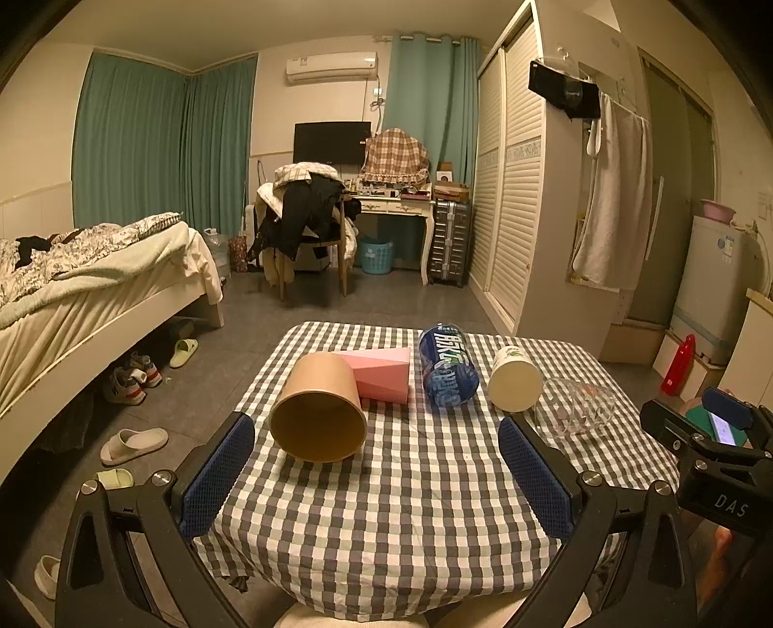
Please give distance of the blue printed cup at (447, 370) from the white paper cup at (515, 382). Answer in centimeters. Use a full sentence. The real-world distance between the blue printed cup at (447, 370) and the white paper cup at (515, 382) is approximately 9.0 cm.
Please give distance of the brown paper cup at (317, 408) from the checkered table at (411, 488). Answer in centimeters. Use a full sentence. The real-world distance between the brown paper cup at (317, 408) and the checkered table is approximately 13.4 cm.
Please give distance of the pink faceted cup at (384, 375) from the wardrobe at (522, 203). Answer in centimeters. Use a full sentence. The real-world distance between the pink faceted cup at (384, 375) and the wardrobe is approximately 154.1 cm.
